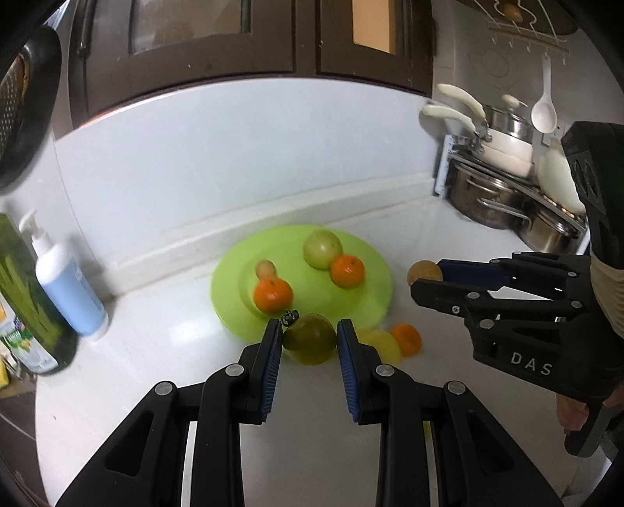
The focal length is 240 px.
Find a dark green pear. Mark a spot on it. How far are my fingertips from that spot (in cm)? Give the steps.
Where the fingertips would meet: at (309, 327), depth ≈ 13.1 cm
Dark green pear: at (310, 338), depth ≈ 11.2 cm
Forward = object depth − fingertip depth = 11.2 − 13.1 = -1.9 cm
Right of the fingertips ≈ 0.1 cm
Down from the fingertips ≈ 0.1 cm
Straight-line distance = √(forward² + right² + down²) = √((-1.9)² + 0.1² + 0.1²) = 1.9 cm
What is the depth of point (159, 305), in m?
0.268
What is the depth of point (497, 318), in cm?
8.6
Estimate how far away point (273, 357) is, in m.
0.090
